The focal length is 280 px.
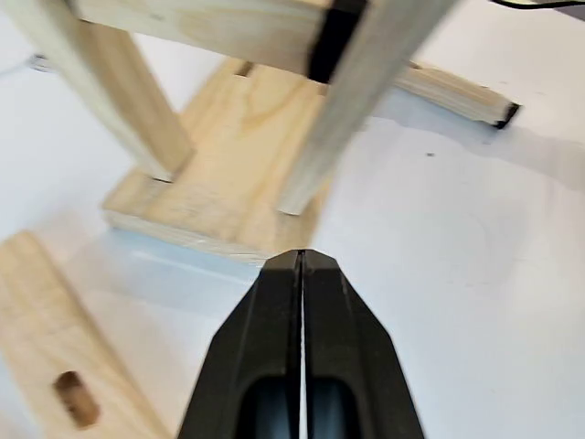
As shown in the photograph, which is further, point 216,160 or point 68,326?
point 216,160

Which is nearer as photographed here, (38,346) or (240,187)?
(38,346)

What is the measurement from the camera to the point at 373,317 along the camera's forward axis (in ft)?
0.213

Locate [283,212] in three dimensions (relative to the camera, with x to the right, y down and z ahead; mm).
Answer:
(-10, -19, 191)

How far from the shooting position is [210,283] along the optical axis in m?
0.182

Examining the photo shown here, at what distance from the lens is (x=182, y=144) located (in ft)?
0.632

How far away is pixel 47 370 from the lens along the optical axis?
130 millimetres

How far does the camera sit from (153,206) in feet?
0.600

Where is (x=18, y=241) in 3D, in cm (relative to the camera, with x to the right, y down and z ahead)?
(-16.7, 0.1, 16.4)

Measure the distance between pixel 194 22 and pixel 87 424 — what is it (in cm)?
17.2

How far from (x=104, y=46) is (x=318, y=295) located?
145 mm

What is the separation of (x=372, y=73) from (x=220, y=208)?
0.414ft

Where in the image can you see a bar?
(192, 24)

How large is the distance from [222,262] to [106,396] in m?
0.092

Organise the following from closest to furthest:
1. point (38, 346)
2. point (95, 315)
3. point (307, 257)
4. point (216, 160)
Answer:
point (307, 257) < point (38, 346) < point (95, 315) < point (216, 160)

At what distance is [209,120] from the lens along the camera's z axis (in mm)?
225

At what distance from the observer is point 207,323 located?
0.170 metres

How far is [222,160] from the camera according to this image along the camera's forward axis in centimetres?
20.7
